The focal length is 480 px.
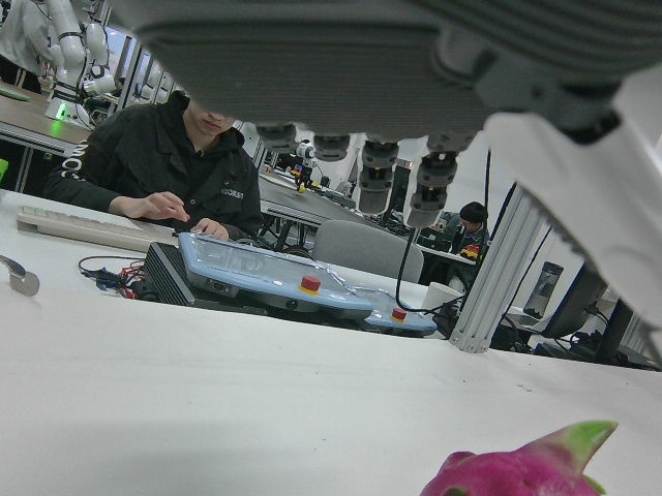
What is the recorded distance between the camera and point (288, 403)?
42.7cm

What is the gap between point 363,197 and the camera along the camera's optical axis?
0.23m

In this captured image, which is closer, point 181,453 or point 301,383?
point 181,453

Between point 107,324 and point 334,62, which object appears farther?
point 107,324

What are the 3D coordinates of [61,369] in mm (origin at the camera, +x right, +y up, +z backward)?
(-202, -92, -355)

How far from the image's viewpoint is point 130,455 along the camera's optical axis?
0.979 ft

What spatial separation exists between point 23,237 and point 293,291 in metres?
0.49

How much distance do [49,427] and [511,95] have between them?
328mm

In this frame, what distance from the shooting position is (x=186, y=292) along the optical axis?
63.1 cm

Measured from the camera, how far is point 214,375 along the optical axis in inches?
16.77

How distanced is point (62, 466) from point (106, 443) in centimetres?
3.2

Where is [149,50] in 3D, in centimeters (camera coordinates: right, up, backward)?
(-3.3, 3.6, -8.7)

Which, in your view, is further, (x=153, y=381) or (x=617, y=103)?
(x=153, y=381)

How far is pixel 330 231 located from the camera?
1.60 metres

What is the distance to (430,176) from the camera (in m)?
0.22

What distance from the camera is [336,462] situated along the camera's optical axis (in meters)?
0.37

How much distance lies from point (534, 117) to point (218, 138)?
140.2cm

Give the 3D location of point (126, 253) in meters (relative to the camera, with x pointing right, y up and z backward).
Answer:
(-0.398, -0.015, -0.924)

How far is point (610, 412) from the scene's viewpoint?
29.94 inches

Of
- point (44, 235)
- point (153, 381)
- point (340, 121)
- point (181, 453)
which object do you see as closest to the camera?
point (340, 121)

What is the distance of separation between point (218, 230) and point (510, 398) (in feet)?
2.90

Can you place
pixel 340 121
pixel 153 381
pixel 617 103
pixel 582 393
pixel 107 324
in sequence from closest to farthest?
pixel 617 103, pixel 340 121, pixel 153 381, pixel 107 324, pixel 582 393

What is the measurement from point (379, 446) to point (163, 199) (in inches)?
37.91
